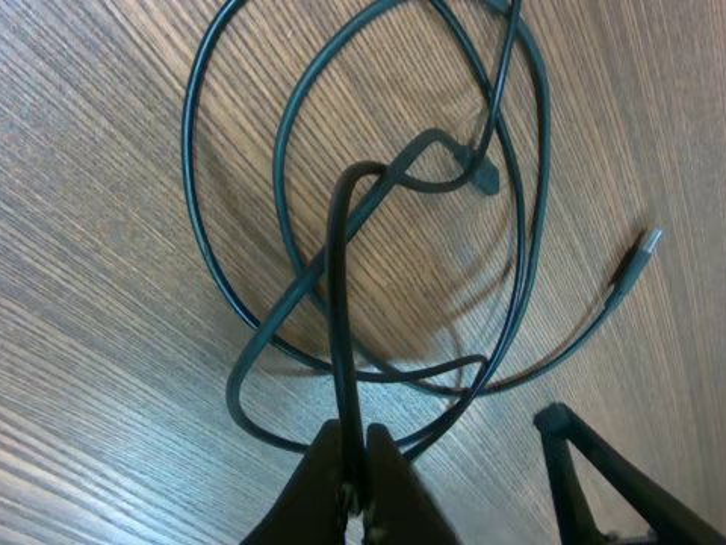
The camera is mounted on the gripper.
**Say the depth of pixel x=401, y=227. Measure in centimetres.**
20.6 centimetres

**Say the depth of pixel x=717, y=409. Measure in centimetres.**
40.3 centimetres

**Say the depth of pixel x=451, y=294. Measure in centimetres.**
23.3 centimetres

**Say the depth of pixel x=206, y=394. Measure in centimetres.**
20.4 centimetres

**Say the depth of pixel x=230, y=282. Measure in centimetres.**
18.6 centimetres

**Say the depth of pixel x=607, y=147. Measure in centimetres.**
23.1 centimetres

